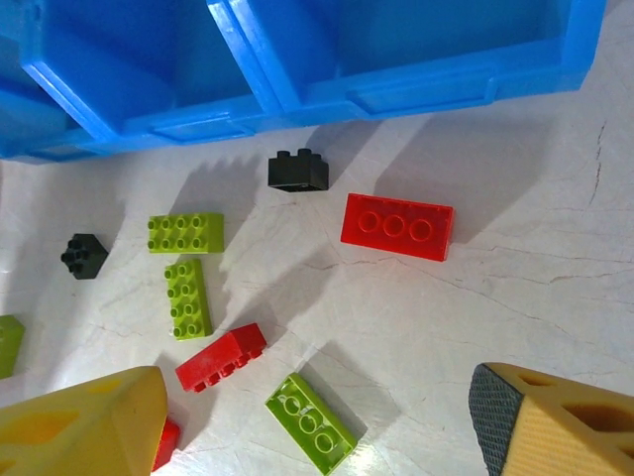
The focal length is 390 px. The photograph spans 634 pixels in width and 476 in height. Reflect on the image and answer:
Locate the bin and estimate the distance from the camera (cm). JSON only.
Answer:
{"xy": [416, 89], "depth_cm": 20.6}

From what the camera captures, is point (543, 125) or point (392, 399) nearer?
point (543, 125)

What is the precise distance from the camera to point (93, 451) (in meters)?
0.06

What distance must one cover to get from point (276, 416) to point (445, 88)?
0.772 ft

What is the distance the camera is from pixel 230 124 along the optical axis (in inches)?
10.02

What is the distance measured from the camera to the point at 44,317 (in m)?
0.42

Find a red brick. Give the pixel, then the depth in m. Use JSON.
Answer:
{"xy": [397, 226], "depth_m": 0.234}

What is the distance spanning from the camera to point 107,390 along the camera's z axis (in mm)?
78

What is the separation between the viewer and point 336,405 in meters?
0.27

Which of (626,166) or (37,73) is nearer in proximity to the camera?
(626,166)

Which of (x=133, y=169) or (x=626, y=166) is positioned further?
(x=133, y=169)

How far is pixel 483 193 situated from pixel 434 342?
0.10 metres

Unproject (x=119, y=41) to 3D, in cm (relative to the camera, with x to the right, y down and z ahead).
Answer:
(-14.2, -14.6, 28.4)

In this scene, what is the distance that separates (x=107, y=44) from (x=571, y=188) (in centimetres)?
31.7

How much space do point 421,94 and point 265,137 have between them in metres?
0.13

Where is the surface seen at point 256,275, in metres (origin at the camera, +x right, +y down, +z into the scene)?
(-0.043, 0.028, 0.301)

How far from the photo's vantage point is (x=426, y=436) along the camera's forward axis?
0.24m

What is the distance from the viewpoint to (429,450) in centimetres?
24.3

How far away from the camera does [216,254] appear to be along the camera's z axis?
1.043ft
